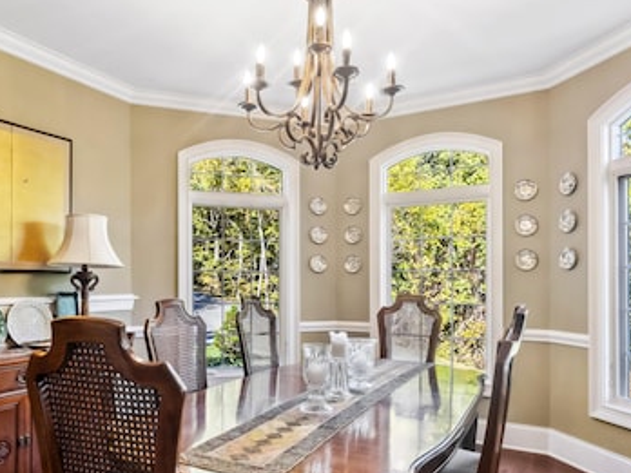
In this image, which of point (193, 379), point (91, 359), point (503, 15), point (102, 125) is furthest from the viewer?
point (102, 125)

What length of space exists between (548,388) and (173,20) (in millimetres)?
3820

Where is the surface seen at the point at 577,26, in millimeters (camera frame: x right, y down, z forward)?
(1650, -1311, 3581)

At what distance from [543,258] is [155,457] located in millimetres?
3799

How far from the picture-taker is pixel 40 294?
11.3ft

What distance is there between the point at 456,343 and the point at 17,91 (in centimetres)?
394

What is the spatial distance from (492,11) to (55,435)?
10.7 feet

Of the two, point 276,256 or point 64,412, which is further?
point 276,256

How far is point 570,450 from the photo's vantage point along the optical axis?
3835 millimetres

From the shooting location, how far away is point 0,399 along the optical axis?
2.61 m

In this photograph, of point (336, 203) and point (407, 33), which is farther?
point (336, 203)

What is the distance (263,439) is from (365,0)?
2.53m

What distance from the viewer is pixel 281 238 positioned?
4.91m

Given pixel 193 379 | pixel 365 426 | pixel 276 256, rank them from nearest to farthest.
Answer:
pixel 365 426 → pixel 193 379 → pixel 276 256

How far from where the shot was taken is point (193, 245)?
4.56 meters

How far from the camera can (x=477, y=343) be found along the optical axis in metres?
4.51

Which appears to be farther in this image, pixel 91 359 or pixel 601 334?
pixel 601 334

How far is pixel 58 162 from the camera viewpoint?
3658 mm

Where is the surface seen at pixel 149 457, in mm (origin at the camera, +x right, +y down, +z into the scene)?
(-399, 532, 1165)

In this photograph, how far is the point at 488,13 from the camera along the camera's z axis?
132 inches

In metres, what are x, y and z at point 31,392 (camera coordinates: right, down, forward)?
(-0.75, 0.41, 1.27)

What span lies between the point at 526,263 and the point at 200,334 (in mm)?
2745

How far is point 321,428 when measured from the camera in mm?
1837
